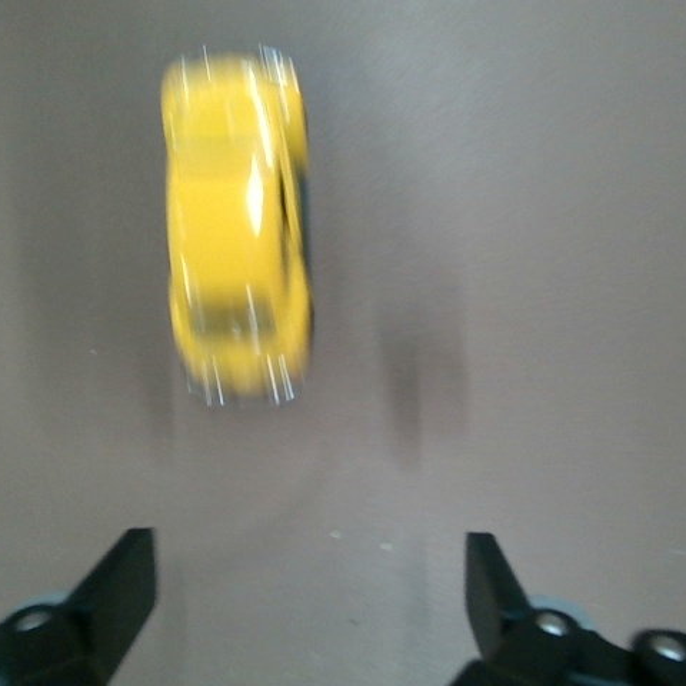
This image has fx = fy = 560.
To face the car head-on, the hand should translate 1.7 cm to the left and 8.7 cm up.
